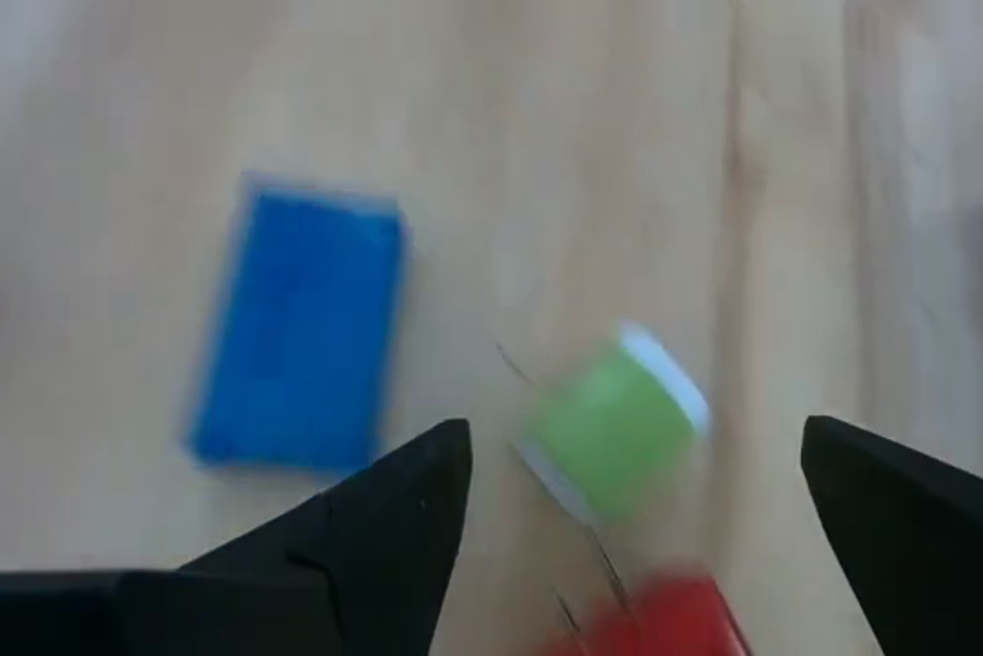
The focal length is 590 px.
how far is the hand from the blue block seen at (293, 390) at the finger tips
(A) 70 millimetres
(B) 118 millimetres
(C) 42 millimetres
A
